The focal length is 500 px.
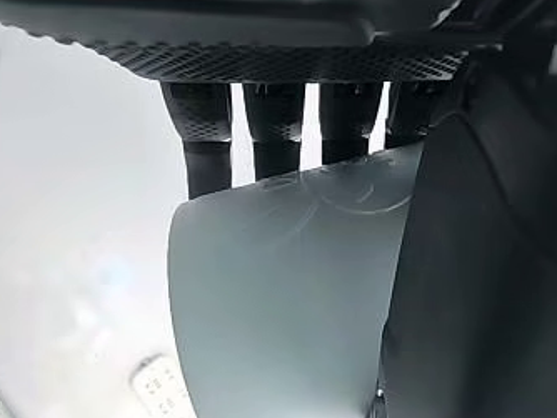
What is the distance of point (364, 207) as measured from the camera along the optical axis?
9.5cm

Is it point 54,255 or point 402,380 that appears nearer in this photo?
point 402,380

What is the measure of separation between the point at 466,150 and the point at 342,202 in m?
0.039

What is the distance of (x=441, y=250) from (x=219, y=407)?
5.7 centimetres

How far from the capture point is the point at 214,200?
114 millimetres

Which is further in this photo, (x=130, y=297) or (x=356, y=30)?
(x=130, y=297)

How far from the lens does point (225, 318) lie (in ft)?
0.325

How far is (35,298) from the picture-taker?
72.6 cm

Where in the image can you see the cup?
(281,328)

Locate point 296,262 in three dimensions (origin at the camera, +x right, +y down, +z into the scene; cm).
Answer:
(0.3, 1.0, 9.6)

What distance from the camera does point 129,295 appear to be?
782 millimetres

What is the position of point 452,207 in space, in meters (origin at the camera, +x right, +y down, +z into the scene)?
(0.022, 0.000, 0.062)

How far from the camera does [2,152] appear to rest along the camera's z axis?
72.8cm

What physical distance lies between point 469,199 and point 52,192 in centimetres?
77.3

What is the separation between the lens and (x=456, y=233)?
0.062m

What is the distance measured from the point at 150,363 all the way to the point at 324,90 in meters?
0.729

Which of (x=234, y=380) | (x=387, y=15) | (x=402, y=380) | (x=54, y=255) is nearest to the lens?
(x=387, y=15)

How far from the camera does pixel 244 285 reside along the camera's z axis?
99 millimetres
